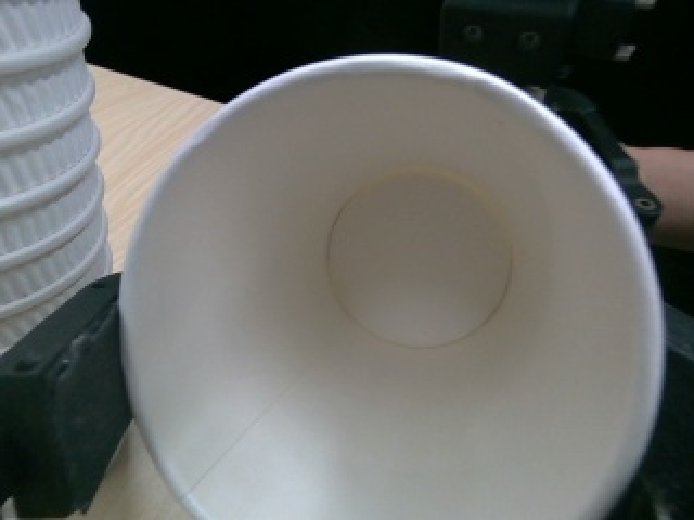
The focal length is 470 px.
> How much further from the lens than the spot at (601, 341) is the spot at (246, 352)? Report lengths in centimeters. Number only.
2.2
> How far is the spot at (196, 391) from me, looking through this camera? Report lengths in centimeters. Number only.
8.2
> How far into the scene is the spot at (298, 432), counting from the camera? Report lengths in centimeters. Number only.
9.1
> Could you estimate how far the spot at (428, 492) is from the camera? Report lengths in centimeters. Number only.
8.1
